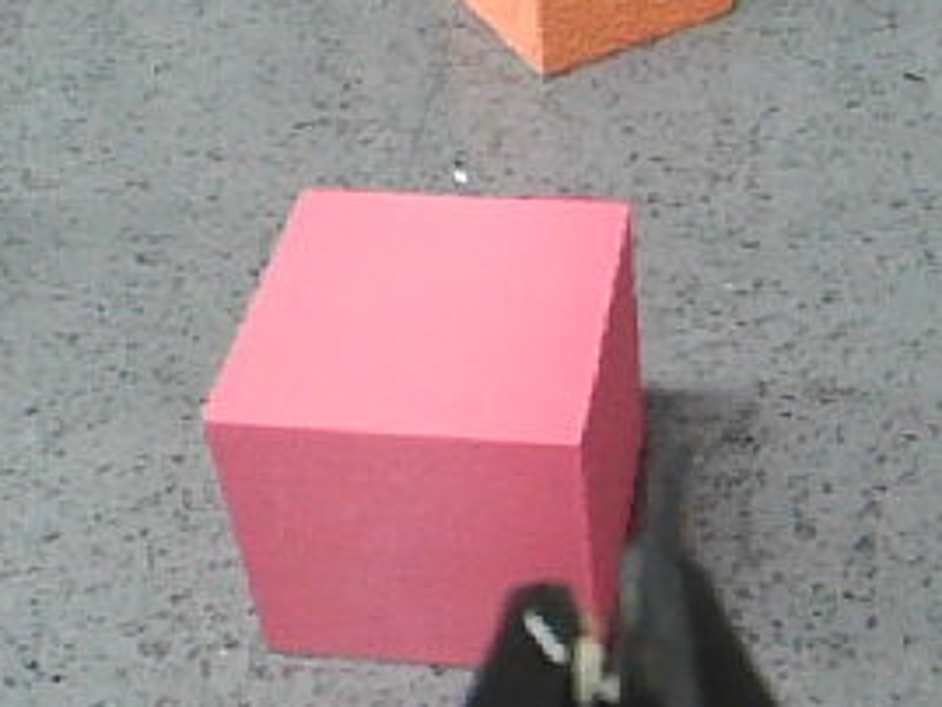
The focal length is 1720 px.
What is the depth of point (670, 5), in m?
0.456
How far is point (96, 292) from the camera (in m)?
0.393
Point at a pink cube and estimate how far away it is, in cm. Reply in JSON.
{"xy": [425, 418], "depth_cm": 27.2}
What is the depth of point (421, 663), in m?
0.307
